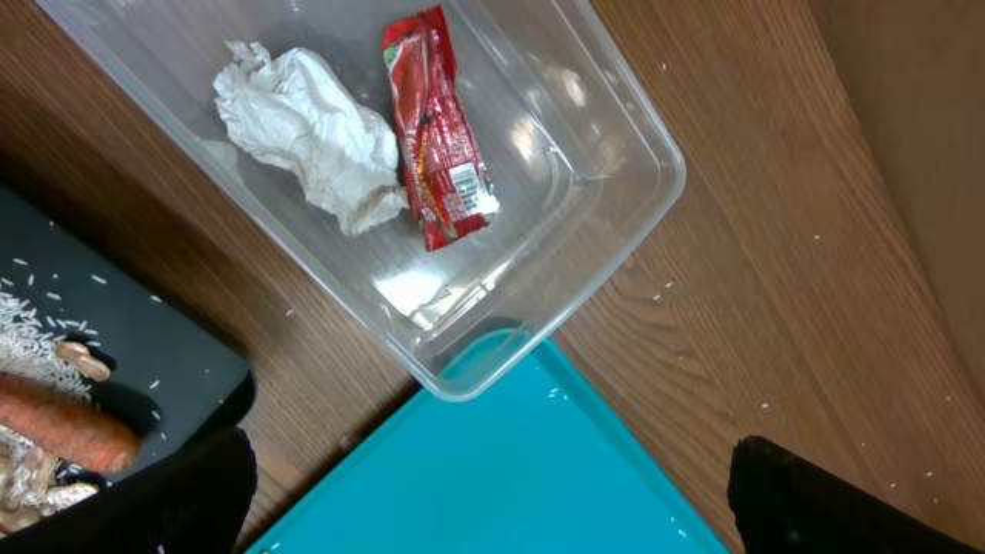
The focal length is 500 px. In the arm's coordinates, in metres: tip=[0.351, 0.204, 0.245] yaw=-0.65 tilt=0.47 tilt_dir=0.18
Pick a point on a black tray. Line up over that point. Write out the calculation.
Black tray: pixel (159, 347)
Spot straight below the gripper: (369, 285)
Gap right in the picture ≈ -0.124 m
Gap up in the picture ≈ -0.034 m
Picture right, in the arm's axes = (cos(yaw), sin(yaw)) = (cos(-0.65), sin(-0.65)) = (0.796, -0.605)
Picture up, in the arm's axes = (-sin(yaw), cos(yaw)) = (0.605, 0.796)
Move = gap right × picture right + gap up × picture up = -0.124 × (0.796, -0.605) + (-0.034) × (0.605, 0.796) = (-0.119, 0.048) m
New position = tip + move = (0.351, 0.204) + (-0.119, 0.048) = (0.232, 0.252) m
Distance to move = √((-0.119)² + 0.048²) = 0.128 m
Lined up before the move (within 0.02 m)? 0.128 ≥ 0.02, so no
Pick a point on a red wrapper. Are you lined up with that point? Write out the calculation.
Red wrapper: pixel (453, 202)
Spot straight below the gripper: (369, 285)
Gap right in the picture ≈ 0.050 m
Gap up in the picture ≈ 0.055 m
Picture right, in the arm's axes = (cos(yaw), sin(yaw)) = (cos(-0.65), sin(-0.65)) = (0.796, -0.605)
Picture up, in the arm's axes = (-sin(yaw), cos(yaw)) = (0.605, 0.796)
Move = gap right × picture right + gap up × picture up = 0.050 × (0.796, -0.605) + 0.055 × (0.605, 0.796) = (0.073, 0.014) m
New position = tip + move = (0.351, 0.204) + (0.073, 0.014) = (0.424, 0.218) m
Distance to move = √(0.073² + 0.014²) = 0.074 m
Lined up (within 0.02 m)? 0.074 ≥ 0.02, so no
